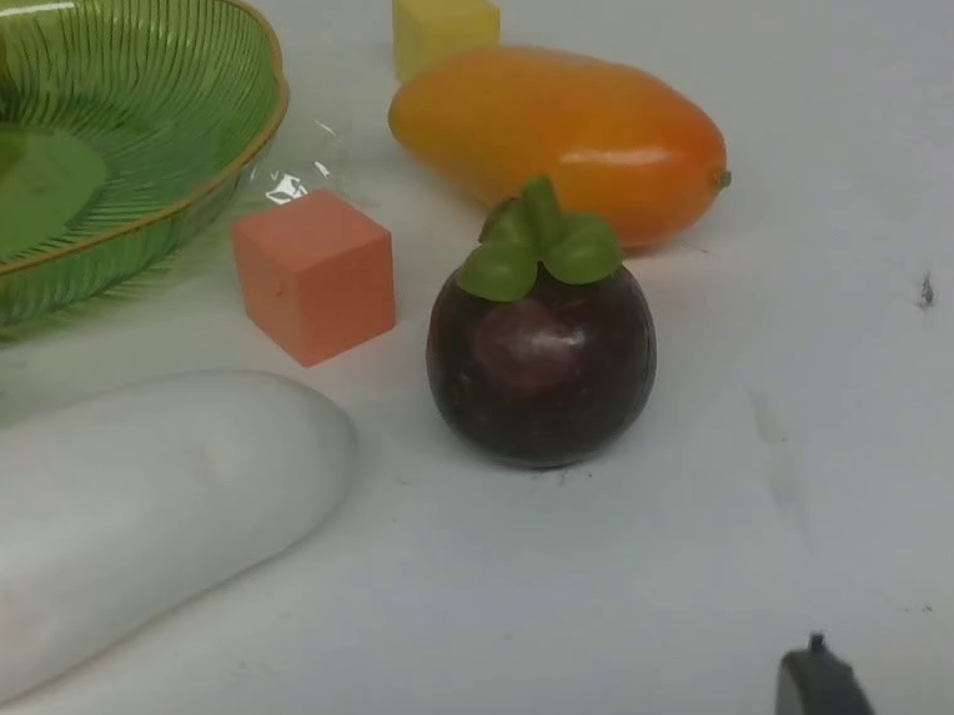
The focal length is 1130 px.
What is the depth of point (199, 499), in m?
0.25
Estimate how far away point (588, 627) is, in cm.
27.7
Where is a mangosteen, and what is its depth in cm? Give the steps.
Location: (540, 363)
Edges: (477, 448), (617, 234)
Span in pixels = √((617 - 477)² + (448 - 234)²) = 256 px
Physical span ≈ 6.7 cm
Distance from the camera = focal length × physical span / span in pixels = 1130 × 6.7 / 256 = 29.6 cm
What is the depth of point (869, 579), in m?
0.29
